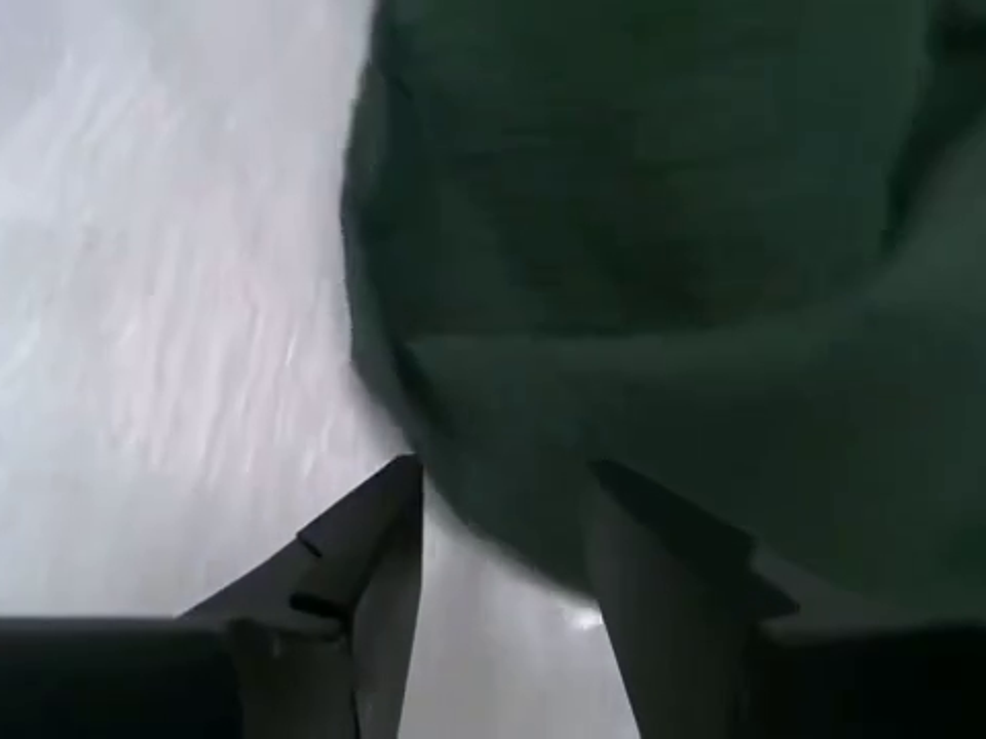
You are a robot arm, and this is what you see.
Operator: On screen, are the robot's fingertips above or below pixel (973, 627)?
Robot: above
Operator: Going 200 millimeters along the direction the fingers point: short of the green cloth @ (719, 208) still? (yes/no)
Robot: no
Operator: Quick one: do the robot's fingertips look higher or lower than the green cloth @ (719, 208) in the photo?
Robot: lower
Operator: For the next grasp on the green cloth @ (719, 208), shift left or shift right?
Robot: right
